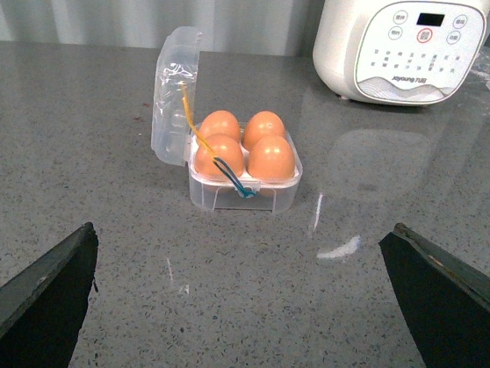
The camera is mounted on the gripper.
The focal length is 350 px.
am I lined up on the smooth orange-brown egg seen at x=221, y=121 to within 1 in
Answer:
No
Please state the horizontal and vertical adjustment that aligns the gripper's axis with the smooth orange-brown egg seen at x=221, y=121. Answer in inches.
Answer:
Move 0.2 in right and 2.4 in down.
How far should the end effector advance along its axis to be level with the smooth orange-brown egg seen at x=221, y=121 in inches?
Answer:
8.7 in or so.
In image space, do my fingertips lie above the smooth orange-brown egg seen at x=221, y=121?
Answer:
No.
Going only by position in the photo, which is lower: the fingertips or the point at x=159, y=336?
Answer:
In the photo, the point at x=159, y=336 appears lower than the fingertips.
